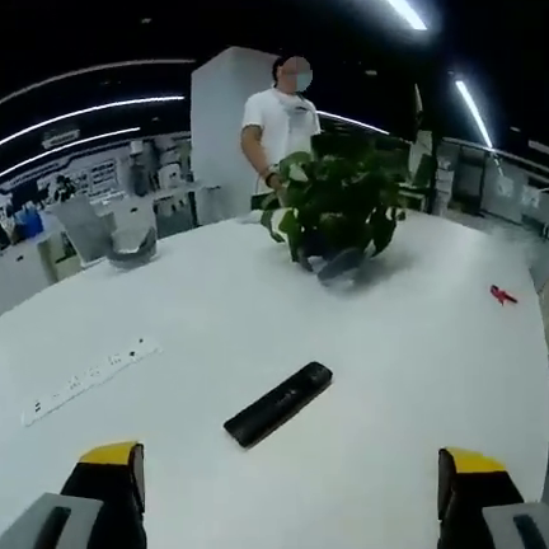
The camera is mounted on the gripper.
the remote control near (280, 403) width, estimated:
4.1 cm
deeper of the remote control near (280, 403) and the white tabletop near (381, 370):
the white tabletop
